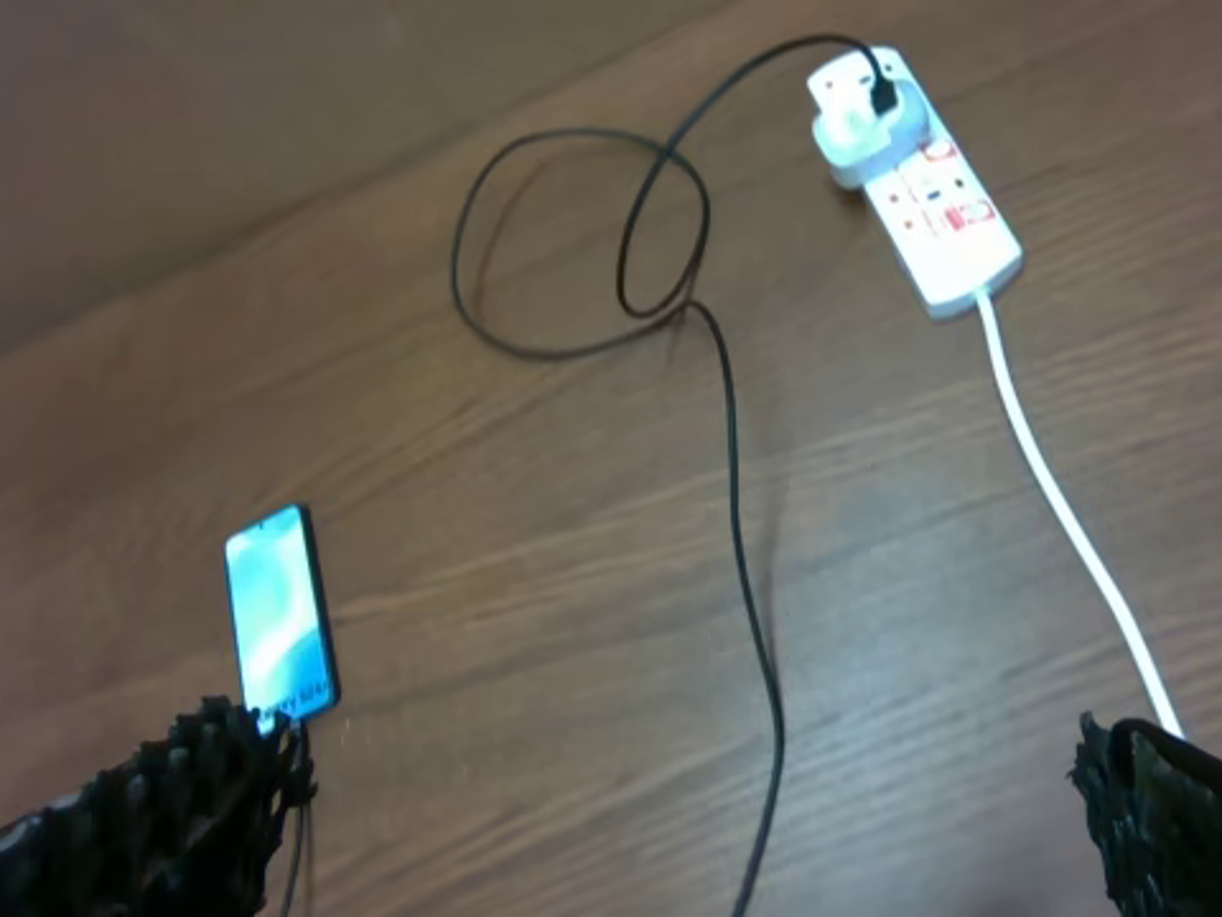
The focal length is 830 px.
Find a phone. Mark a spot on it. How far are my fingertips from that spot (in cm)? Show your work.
Where the fingertips would meet: at (698, 757), depth ~ 9.5 cm
Phone: at (276, 584), depth ~ 60.5 cm
Forward = object depth - fingertip depth = 60.5 - 9.5 = 51.0 cm
Right of the fingertips ~ -31.2 cm
Down from the fingertips ~ 6.1 cm
Total distance = sqrt(forward**2 + right**2 + down**2) = sqrt(51.0**2 + (-31.2)**2 + 6.1**2) = 60.1 cm
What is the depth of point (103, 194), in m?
0.690
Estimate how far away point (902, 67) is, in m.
0.561
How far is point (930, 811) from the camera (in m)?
0.435
